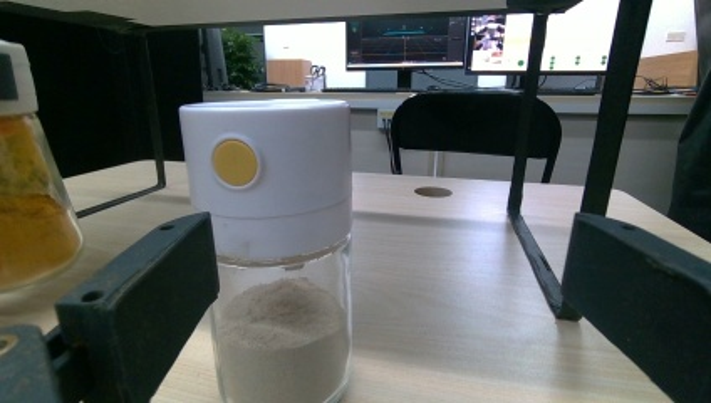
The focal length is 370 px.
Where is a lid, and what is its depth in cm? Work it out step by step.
Location: (19, 96)
Edges: (19, 46), (19, 113)
Apparent size = 113 - 46 = 67 px
Actual size ≈ 3.9 cm
Distance from the camera = focal length × actual size / apparent size = 370 × 3.9 / 67 = 21.5 cm
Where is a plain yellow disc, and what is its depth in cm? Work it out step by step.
Location: (235, 163)
Edges: (235, 140), (235, 185)
Apparent size = 185 - 140 = 45 px
Actual size ≈ 1.5 cm
Distance from the camera = focal length × actual size / apparent size = 370 × 1.5 / 45 = 12.3 cm
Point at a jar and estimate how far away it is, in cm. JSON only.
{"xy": [41, 234], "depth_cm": 22.4}
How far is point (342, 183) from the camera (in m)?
0.136
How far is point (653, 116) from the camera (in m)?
1.377
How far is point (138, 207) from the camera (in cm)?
45.4
